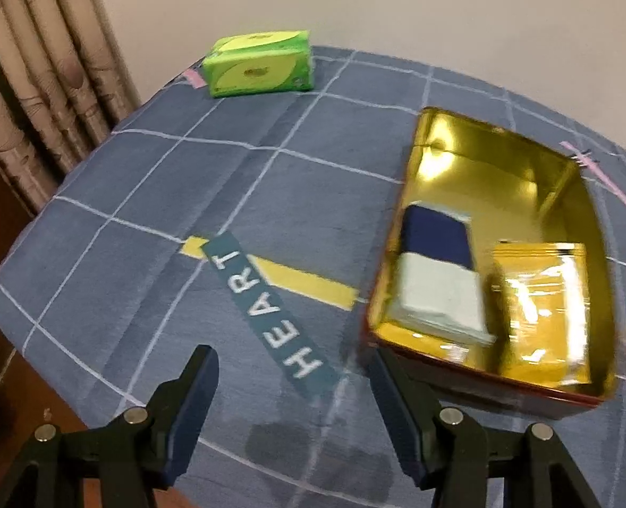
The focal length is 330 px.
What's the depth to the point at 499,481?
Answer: Estimated at 6 inches.
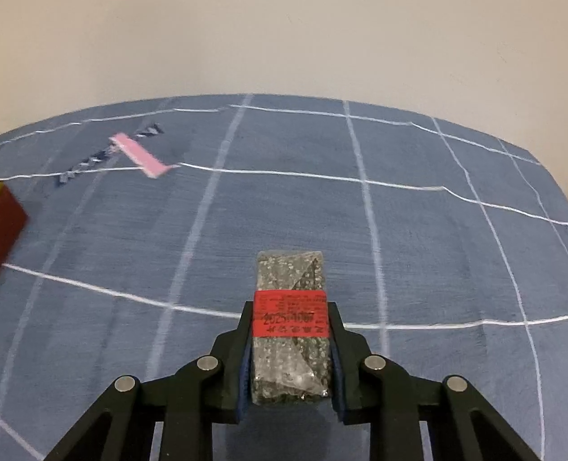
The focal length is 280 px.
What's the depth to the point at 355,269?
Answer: Estimated at 7 inches.
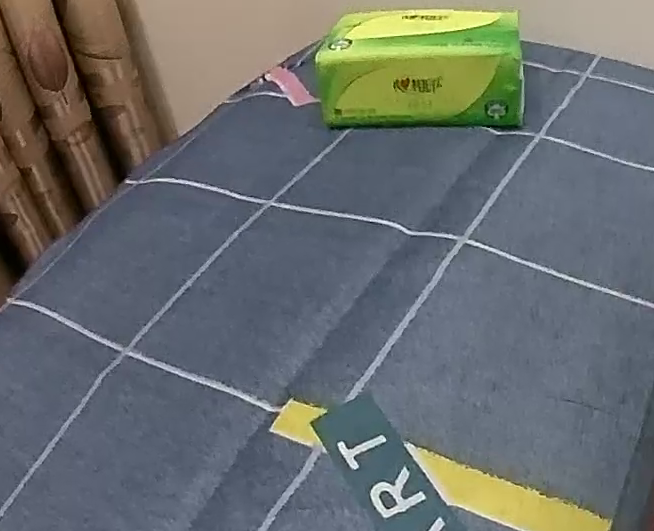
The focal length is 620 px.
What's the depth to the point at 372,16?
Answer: Estimated at 17 inches.
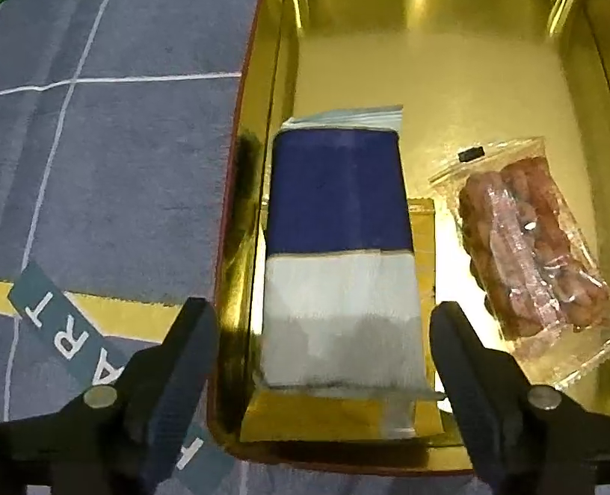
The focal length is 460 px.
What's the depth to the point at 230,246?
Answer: Estimated at 6 inches.
